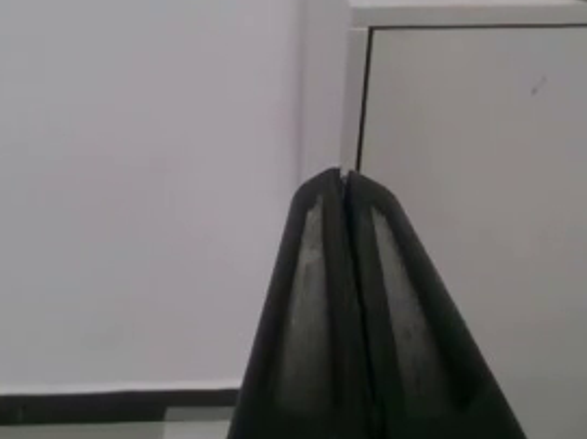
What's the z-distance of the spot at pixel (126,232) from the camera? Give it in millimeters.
827 millimeters
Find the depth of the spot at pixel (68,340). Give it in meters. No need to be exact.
0.94 meters
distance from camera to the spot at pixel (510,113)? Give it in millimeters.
394 millimeters
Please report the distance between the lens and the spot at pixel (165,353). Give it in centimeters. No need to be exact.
97 centimeters
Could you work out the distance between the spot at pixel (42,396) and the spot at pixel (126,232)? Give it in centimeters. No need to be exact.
34 centimeters
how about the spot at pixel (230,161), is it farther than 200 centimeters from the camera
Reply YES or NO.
NO
